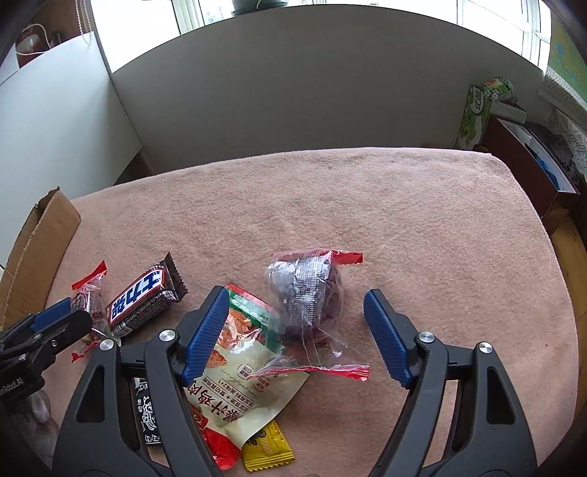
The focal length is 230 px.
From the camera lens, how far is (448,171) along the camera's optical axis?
177 mm

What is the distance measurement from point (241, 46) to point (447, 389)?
676 mm

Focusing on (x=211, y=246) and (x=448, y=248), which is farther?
(x=211, y=246)

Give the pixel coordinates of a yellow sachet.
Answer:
[268, 450]

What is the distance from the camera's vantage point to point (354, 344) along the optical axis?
4.26 inches

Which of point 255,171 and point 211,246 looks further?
point 255,171

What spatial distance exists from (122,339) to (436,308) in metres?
0.214

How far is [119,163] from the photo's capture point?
0.538 metres

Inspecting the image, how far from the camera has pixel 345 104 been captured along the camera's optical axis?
539 millimetres

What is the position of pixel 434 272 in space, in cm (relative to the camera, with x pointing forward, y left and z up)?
(12.4, -9.1, -2.6)

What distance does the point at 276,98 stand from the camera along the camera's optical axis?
53.5 cm

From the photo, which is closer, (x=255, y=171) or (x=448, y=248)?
(x=448, y=248)

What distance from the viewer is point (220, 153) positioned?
67.8 cm

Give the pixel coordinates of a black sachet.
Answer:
(147, 415)

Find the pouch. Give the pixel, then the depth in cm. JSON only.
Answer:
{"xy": [242, 371], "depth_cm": 9.6}

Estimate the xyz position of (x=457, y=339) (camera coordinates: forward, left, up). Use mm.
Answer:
(95, -95, -63)

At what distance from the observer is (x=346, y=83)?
0.488 meters

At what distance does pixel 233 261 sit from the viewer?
15.0 centimetres

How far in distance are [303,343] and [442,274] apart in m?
0.098

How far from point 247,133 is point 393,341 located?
2.183 feet
